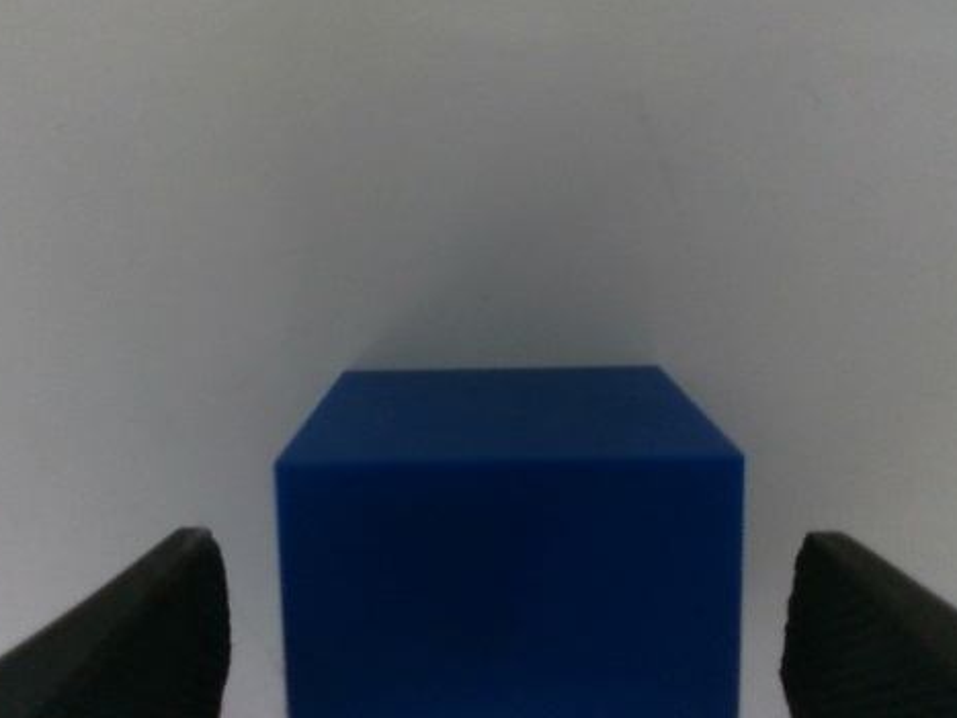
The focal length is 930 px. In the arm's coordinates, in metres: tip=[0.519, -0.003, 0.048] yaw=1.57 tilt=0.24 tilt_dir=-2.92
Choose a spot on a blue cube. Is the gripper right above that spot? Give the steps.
Blue cube: at (513, 499)
Where the gripper would land: (513, 594)
Offset right in the image ≈ 0.000 m
Offset up in the image ≈ 0.015 m
Image right, in the arm's axes = (cos(yaw), sin(yaw)) = (cos(1.57), sin(1.57)) = (0.001, 1.000)
Image up, in the arm's axes = (-sin(yaw), cos(yaw)) = (-1.000, 0.001)
Move = offset right × image right + offset up × image up = 0.000 × (0.001, 1.000) + 0.015 × (-1.000, 0.001) = (-0.015, 0.000) m
New position = tip + move = (0.519, -0.003) + (-0.015, 0.000) = (0.504, -0.003) m
Length of the move = √((-0.015)² + 0.000²) = 0.015 m
Lined up (within 0.02 m)? 0.015 < 0.02, so yes
